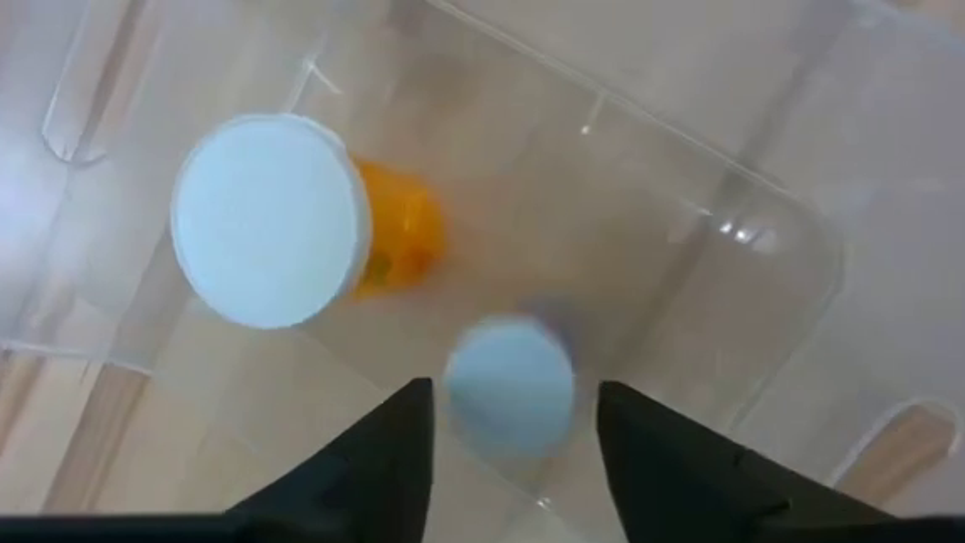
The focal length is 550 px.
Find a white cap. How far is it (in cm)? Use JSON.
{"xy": [271, 210], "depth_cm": 11.0}
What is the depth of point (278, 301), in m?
0.112
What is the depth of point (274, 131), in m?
0.108
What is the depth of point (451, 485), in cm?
18.3
